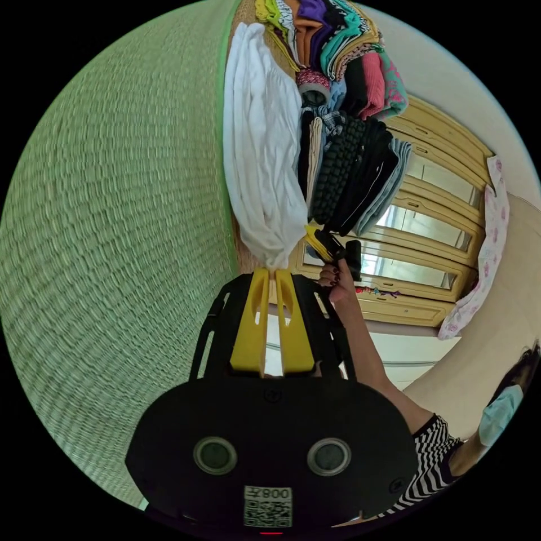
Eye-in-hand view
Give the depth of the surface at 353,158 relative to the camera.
40.9 centimeters.
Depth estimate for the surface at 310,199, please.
52.6 centimeters.
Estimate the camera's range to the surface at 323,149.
41.9 centimeters.
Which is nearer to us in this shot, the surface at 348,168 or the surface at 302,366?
The surface at 302,366.
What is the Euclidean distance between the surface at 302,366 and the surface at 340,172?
58.8 centimeters.
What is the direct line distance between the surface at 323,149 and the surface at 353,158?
10.6 centimeters.
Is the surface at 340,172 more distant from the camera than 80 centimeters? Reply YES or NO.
NO.
